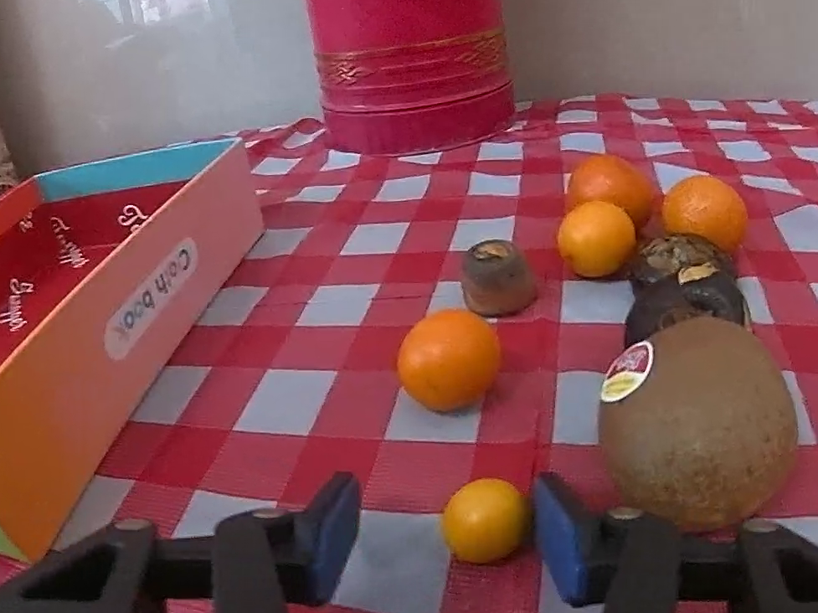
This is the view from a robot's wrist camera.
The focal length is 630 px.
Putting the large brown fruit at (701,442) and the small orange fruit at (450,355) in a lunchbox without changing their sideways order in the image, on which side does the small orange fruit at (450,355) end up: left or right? Left.
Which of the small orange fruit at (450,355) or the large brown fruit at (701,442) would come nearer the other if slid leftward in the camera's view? The large brown fruit.
